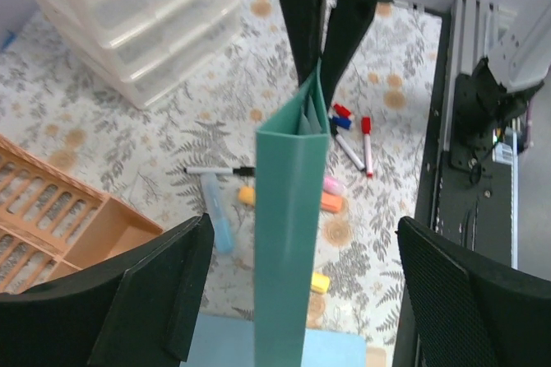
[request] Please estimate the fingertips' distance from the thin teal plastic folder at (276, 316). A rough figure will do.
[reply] Approximately 0.04 meters.
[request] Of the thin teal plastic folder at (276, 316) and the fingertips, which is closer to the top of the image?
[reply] The fingertips.
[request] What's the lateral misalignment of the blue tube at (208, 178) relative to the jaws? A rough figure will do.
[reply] Left by 0.14 meters.
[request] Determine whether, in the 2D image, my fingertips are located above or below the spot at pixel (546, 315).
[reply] Above.
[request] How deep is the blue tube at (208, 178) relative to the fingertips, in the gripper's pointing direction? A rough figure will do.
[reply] Approximately 0.24 meters.
